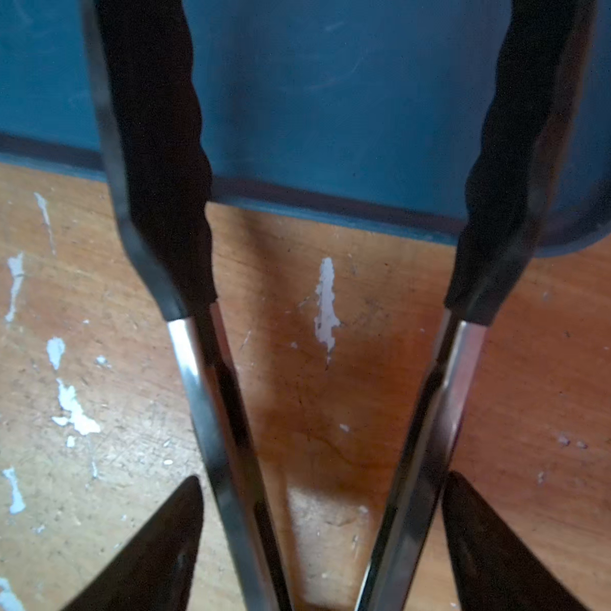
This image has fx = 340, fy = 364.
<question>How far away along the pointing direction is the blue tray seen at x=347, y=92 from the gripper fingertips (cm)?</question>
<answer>6.1 centimeters</answer>
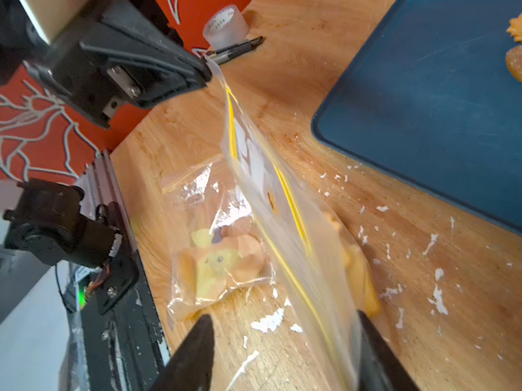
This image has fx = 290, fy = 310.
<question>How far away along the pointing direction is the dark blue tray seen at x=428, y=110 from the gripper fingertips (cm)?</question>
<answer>24.4 centimeters</answer>
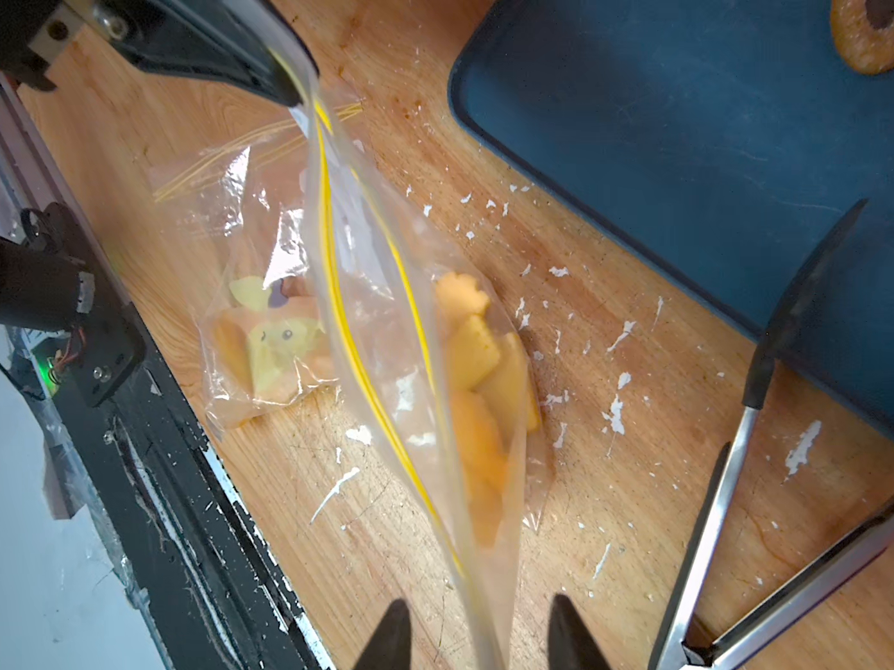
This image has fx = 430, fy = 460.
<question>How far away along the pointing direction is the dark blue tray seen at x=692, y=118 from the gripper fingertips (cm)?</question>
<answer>21.8 centimeters</answer>
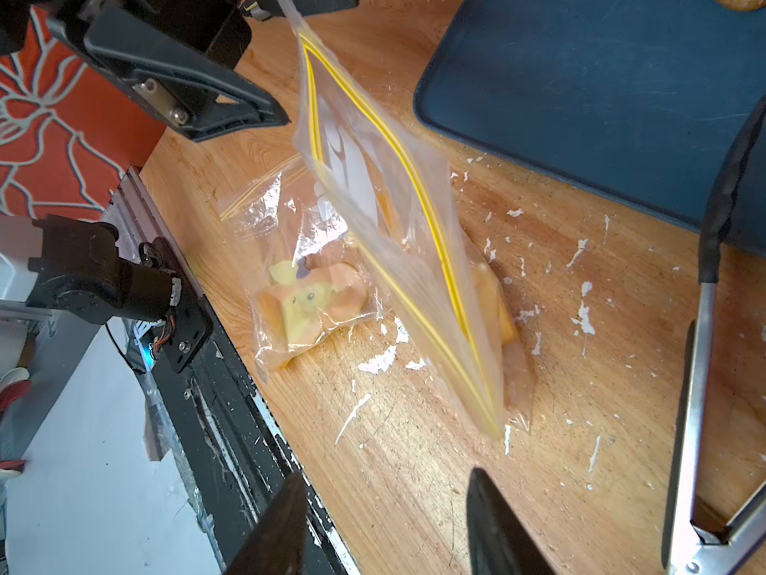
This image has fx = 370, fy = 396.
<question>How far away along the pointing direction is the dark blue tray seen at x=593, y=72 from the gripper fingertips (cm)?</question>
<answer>24.7 centimeters</answer>
